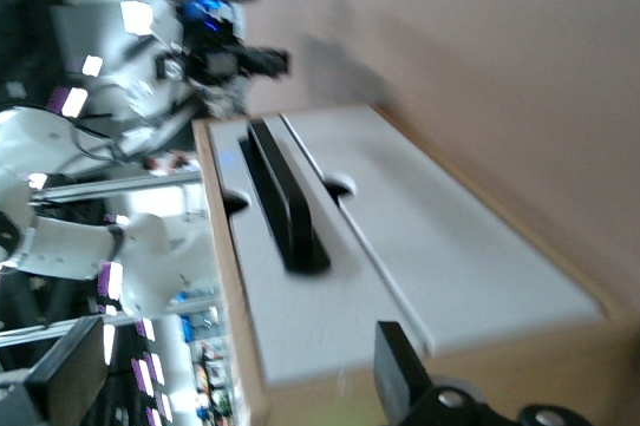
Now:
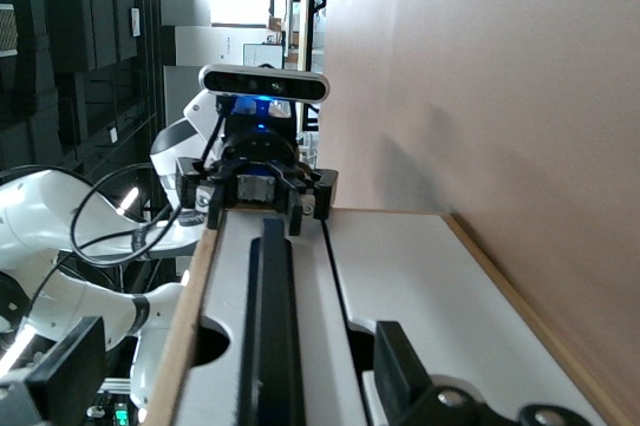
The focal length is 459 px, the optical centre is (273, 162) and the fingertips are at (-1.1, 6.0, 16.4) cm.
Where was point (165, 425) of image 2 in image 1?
[231, 252]
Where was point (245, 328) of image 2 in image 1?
[256, 189]
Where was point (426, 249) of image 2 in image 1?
[362, 127]
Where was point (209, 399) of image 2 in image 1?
[251, 240]
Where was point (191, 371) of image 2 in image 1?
[232, 223]
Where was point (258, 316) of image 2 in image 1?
[271, 171]
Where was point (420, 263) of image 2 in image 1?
[360, 136]
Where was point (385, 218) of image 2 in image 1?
[327, 112]
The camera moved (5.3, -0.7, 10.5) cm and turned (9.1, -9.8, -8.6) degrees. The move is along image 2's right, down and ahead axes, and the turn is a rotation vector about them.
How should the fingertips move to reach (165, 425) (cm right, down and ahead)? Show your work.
Match in image 1: (231, 252)
Lens distortion: small
Corrected for the turn = (231, 252) rotated by (-9.1, 9.8, 8.6) degrees = (290, 328)
Parallax in x = 290 - 165 = 125 px
Pixels from centre = 290 - 273 = 17 px
Depth = (focal length * move right - pixels from centre * move ahead) / parallax = (459 * 5.3 - 17 * 10.5) / 125 = (2432.7 - 178.5) / 125 = 2254.2 / 125 = 18.0 cm
Right of the camera: about -4.3 cm
Down from the camera: about 10.5 cm
From the fingertips = (right, down, depth) - fingertips = (-4.3, 10.5, 18.0) - (-1.1, 6.0, 16.4) = (-3.2, 4.5, 1.6) cm
Would the fingertips close on that exact spot? no
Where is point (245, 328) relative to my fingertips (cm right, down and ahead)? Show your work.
Match in image 1: (256, 189)
Lens distortion: small
Corrected for the turn = (256, 189) rotated by (-9.1, 9.8, 8.6) degrees = (326, 267)
Parallax in x = 326 - 245 = 81 px
Pixels from centre = 326 - 273 = 53 px
Depth = (focal length * move right - pixels from centre * move ahead) / parallax = (459 * 5.3 - 53 * 10.5) / 81 = (2432.7 - 556.5) / 81 = 1876.2 / 81 = 23.2 cm
Right of the camera = (x - centre x) * depth / focal length = (245 - 273) * 23.2 / 459 = -1.4 cm
Down from the camera = (y - centre y) * depth / focal length = (328 - 162) * 23.2 / 459 = 8.4 cm
From the fingertips = (right, down, depth) - fingertips = (-1.4, 8.4, 23.2) - (-1.1, 6.0, 16.4) = (-0.3, 2.4, 6.8) cm
Would the fingertips close on that exact spot? no
